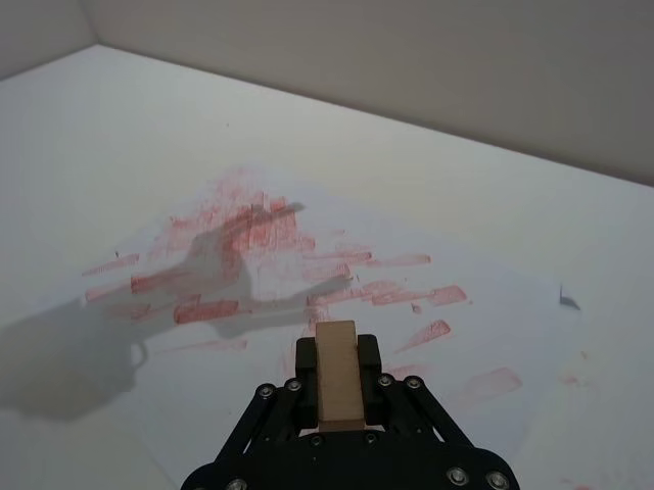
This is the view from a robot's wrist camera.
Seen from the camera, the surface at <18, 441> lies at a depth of 205 mm.
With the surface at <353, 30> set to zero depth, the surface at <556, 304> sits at -149 mm.
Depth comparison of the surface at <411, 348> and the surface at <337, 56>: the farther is the surface at <337, 56>.
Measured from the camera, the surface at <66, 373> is 230 mm away.
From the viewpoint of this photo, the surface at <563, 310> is 233 mm away.
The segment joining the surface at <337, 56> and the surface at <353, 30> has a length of 32 mm.
